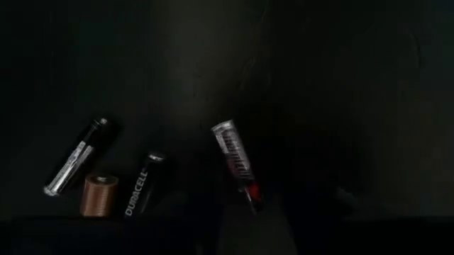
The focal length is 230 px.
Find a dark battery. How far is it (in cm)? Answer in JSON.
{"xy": [92, 137], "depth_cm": 9.5}
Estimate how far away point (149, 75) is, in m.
0.096
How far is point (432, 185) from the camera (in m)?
0.093
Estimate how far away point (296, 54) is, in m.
0.091
